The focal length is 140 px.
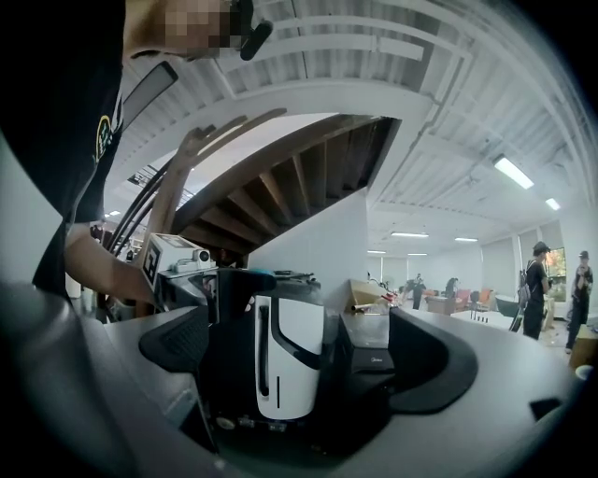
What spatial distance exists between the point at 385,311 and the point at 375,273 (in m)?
5.082

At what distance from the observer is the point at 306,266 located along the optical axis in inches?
79.10

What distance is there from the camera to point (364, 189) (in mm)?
2097

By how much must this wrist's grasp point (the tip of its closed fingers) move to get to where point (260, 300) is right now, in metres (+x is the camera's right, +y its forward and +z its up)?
(-0.174, 0.536, -0.248)

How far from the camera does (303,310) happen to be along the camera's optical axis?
666 millimetres

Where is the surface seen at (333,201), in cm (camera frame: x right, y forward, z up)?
(53.5, 205.0, 56.0)

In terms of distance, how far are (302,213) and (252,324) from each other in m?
1.576

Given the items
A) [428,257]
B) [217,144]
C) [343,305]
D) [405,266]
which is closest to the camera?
[217,144]

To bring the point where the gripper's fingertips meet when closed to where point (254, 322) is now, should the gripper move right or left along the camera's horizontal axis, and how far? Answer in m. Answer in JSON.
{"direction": "left", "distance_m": 0.200}

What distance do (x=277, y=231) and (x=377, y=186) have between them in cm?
159.0

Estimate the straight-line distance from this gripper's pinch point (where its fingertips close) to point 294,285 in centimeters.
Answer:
69.6

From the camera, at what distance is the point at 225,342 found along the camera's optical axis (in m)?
0.582

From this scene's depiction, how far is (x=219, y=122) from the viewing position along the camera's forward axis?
98.5cm

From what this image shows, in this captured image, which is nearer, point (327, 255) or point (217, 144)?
point (217, 144)

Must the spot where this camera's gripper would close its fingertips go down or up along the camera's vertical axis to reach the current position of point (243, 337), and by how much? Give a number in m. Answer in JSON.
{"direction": "down", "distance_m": 0.435}

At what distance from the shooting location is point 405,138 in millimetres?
971

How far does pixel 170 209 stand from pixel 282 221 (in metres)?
1.301

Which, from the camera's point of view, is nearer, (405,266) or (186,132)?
(186,132)

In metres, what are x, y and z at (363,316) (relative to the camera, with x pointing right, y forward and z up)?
(0.485, 0.916, -0.576)

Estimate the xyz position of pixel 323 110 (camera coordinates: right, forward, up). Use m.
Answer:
(0.211, 0.894, 1.025)

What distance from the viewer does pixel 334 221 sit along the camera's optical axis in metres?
2.054

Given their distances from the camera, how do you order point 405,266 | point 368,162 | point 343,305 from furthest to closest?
point 405,266 → point 343,305 → point 368,162

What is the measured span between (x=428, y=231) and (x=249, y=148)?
16.532 ft

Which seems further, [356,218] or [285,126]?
[356,218]

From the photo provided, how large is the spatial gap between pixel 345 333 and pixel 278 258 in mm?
1517

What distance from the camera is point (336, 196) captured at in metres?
2.010

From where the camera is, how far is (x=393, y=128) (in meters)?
0.979
